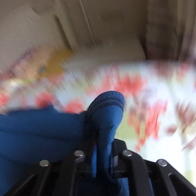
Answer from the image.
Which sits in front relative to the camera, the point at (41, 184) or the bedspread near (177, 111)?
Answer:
The point at (41, 184).
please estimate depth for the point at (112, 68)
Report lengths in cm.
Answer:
Approximately 31.0 cm.
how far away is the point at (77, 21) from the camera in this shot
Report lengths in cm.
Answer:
Approximately 80.7 cm.
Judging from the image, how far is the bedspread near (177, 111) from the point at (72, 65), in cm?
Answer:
Approximately 68.1 cm.
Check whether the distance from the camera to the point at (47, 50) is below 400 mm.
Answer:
No.
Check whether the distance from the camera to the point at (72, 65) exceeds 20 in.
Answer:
Yes.
